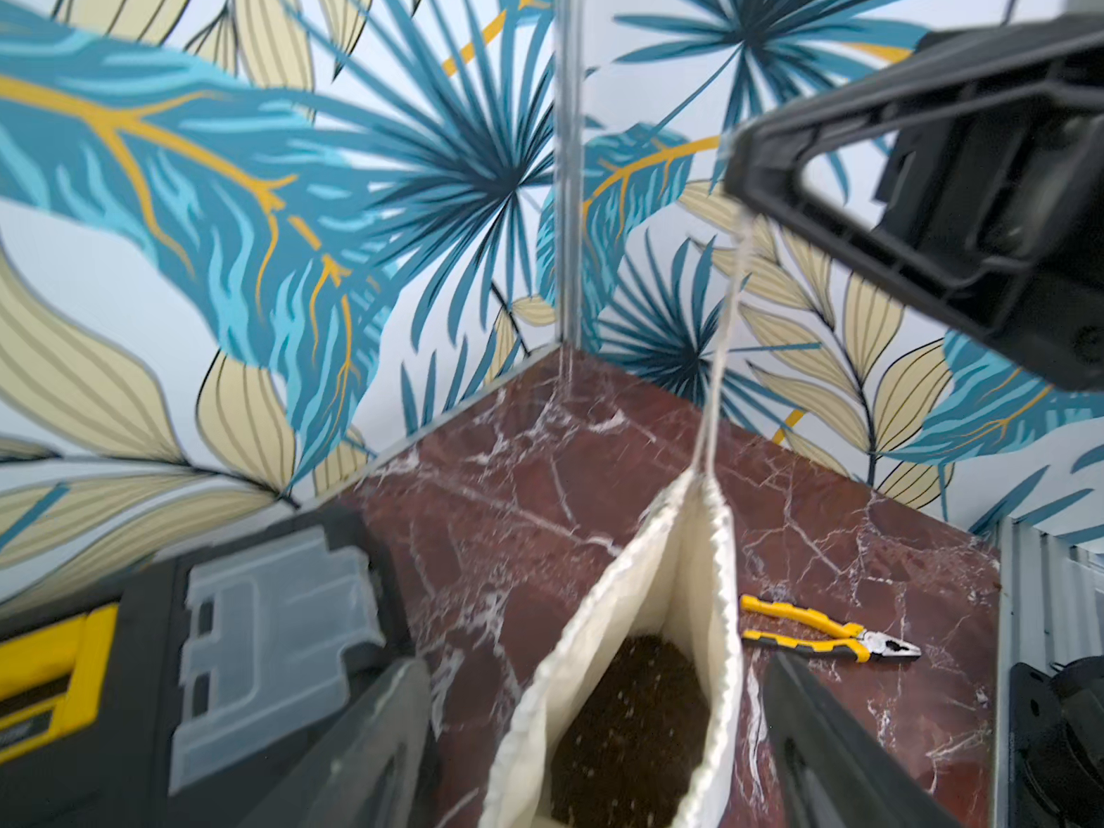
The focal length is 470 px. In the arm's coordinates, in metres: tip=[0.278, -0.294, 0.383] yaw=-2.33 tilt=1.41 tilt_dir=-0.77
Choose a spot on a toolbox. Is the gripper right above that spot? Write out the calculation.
Toolbox: at (212, 696)
Spot straight below the gripper: below the picture
Gap right in the picture ≈ -0.200 m
Gap up in the picture ≈ 0.075 m
Picture right, in the arm's axes = (cos(yaw), sin(yaw)) = (cos(-2.33), sin(-2.33)) = (-0.688, -0.725)
Picture up, in the arm's axes = (-sin(yaw), cos(yaw)) = (0.725, -0.688)
Move = gap right · picture right + gap up · picture up = -0.200 · (-0.688, -0.725) + 0.075 · (0.725, -0.688) = (0.192, 0.093) m
New position = tip + move = (0.278, -0.294) + (0.192, 0.093) = (0.470, -0.201) m
Distance to move = √(0.192² + 0.093²) = 0.213 m
Lined up (within 0.02 m)? 0.213 ≥ 0.02, so no
